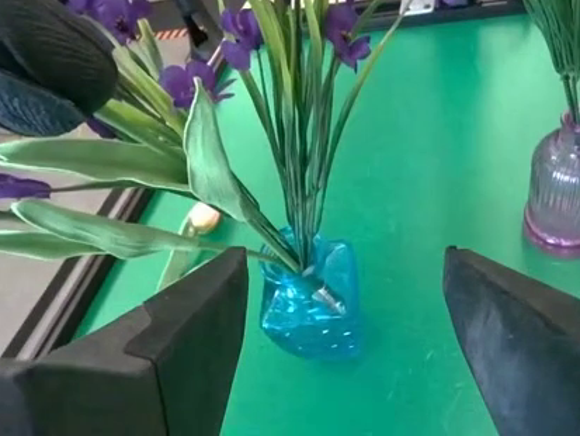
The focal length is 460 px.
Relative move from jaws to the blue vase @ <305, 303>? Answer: left: 0.5 inches, down: 4.8 inches and forward: 6.4 inches
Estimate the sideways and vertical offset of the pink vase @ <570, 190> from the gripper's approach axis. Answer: right: 7.0 inches and down: 2.3 inches
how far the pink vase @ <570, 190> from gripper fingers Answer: about 11.1 inches
